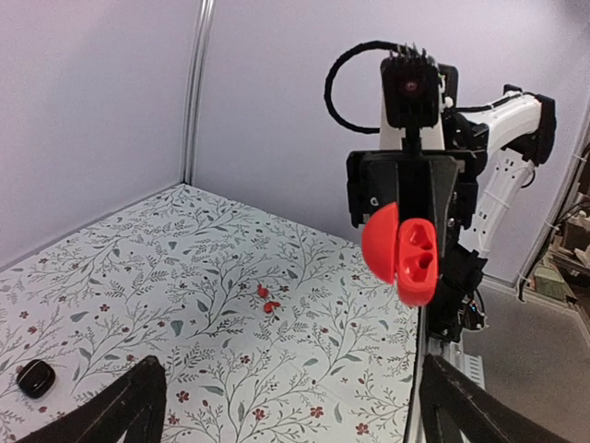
Input: So how far away from us is point (74, 163) in this picture?
a) 262 millimetres
b) 552 millimetres
c) 1162 millimetres
Output: b
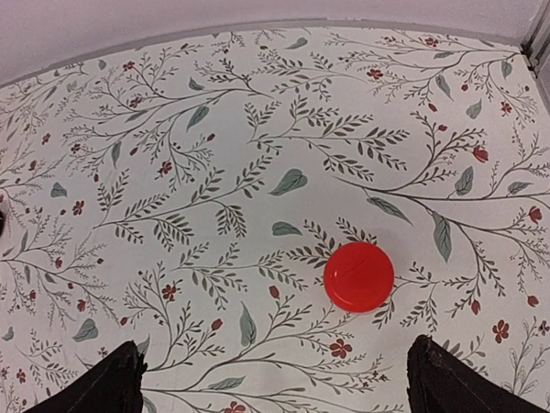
Input: So how far away from us is point (167, 270) in this picture?
a) 405 millimetres
b) 241 millimetres
c) 678 millimetres
Output: b
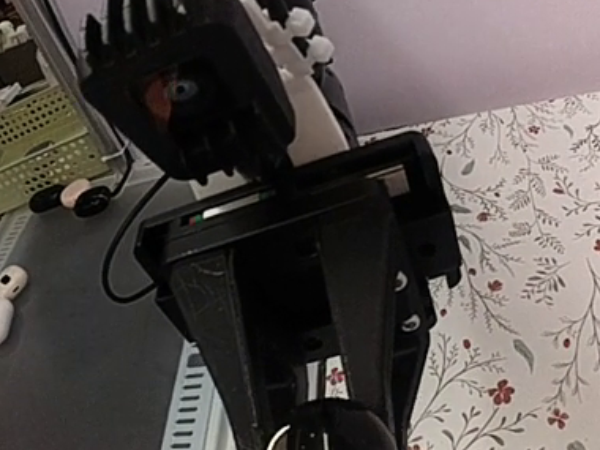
Input: So how far away from us is point (502, 13) in this picture?
a) 319 millimetres
b) 574 millimetres
Output: b
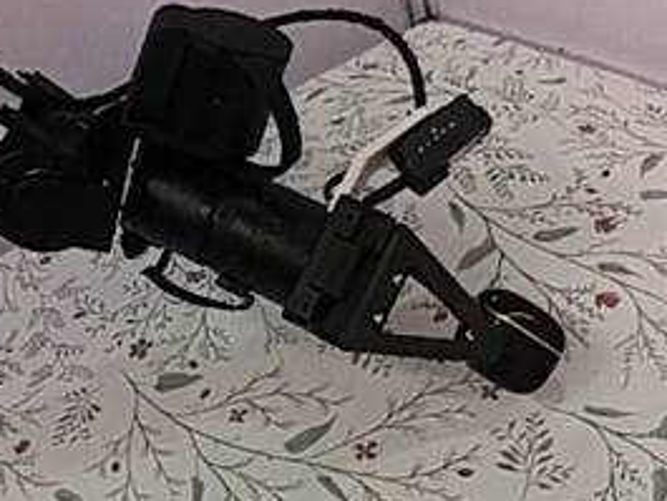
Input: So how far away from us is point (610, 169) in this picture?
a) 1340 millimetres
b) 600 millimetres
c) 2002 millimetres
d) 896 millimetres
Output: b
